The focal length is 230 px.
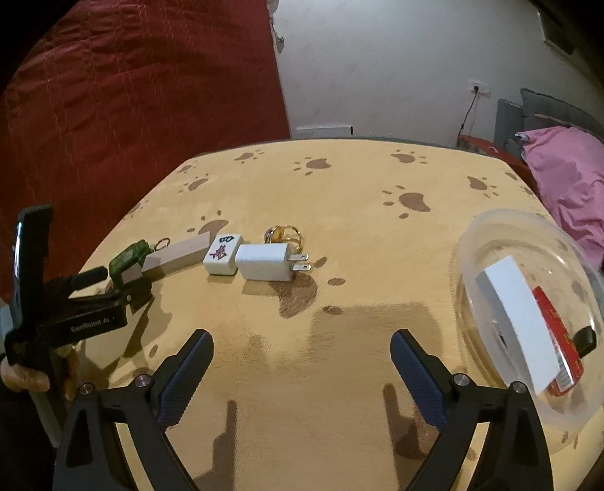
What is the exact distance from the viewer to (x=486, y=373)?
11.3 centimetres

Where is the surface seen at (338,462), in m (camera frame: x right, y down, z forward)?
(0.021, 0.113, 0.098)

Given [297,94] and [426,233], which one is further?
[297,94]

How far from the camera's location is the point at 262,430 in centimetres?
11.8

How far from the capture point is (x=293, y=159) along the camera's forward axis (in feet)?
1.215

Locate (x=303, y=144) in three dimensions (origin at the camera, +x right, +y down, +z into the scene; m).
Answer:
(0.001, -0.244, 0.421)

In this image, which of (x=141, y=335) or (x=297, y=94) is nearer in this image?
(x=141, y=335)

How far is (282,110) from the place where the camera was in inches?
51.03

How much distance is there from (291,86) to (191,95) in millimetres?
1052

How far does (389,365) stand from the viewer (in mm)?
136

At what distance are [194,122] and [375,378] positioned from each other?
76.0 cm

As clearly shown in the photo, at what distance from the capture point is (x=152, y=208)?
1.157 ft

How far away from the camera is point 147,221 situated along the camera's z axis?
0.323 metres

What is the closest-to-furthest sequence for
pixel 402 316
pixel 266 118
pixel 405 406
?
pixel 405 406 → pixel 402 316 → pixel 266 118

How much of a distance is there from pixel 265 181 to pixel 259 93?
995mm

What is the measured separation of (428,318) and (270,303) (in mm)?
122

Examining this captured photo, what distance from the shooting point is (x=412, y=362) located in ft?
0.278
